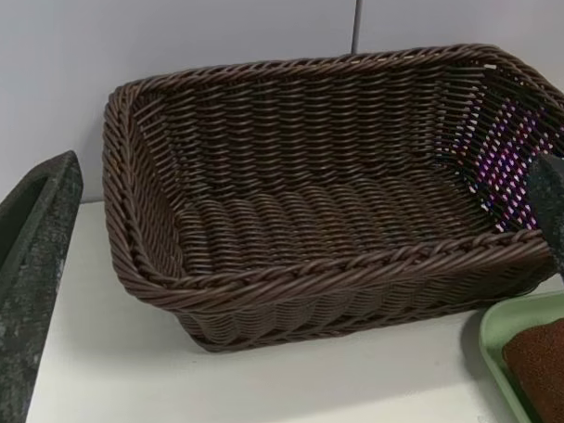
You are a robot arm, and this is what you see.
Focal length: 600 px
Question: Check whether the distance from the camera to the dark brown basket seen at x=329, y=199 exceeds 70 cm.
Answer: no

Question: What's the distance between pixel x=198, y=296 and the dark brown basket seen at x=329, y=199? Use centimeters. Round it.
Answer: around 20 cm

Question: pixel x=173, y=138 or pixel x=438, y=290 nearer to camera
Answer: pixel x=438, y=290

Question: Depth check: which is nearer the camera, pixel x=198, y=296 or pixel x=376, y=167?
Answer: pixel x=198, y=296

Question: Tell me the distance from the camera to pixel x=191, y=142. Use centimeters. Round it.
Answer: around 43 cm

Question: Tell me the distance from the viewpoint to pixel x=229, y=89. Use centimeters. Round it.
Answer: around 42 cm

